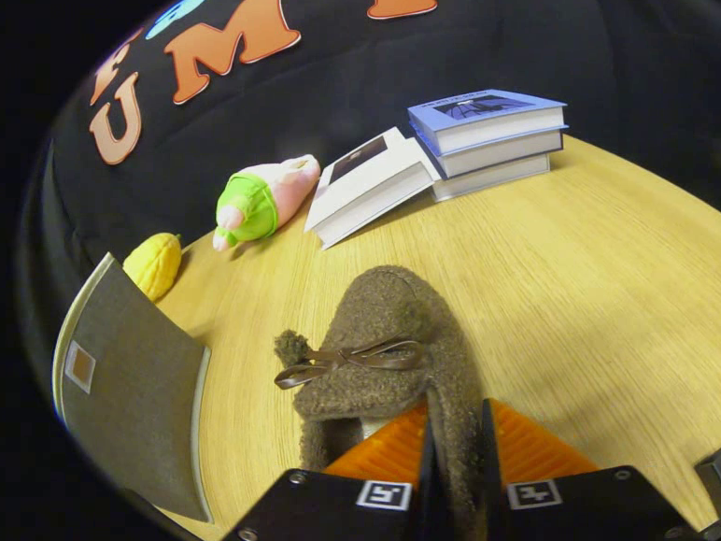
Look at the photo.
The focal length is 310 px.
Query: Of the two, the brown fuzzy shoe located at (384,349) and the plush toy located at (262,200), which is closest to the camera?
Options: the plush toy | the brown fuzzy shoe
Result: the brown fuzzy shoe
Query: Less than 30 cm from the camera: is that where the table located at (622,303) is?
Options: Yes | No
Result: Yes
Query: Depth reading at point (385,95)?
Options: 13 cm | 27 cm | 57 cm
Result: 57 cm
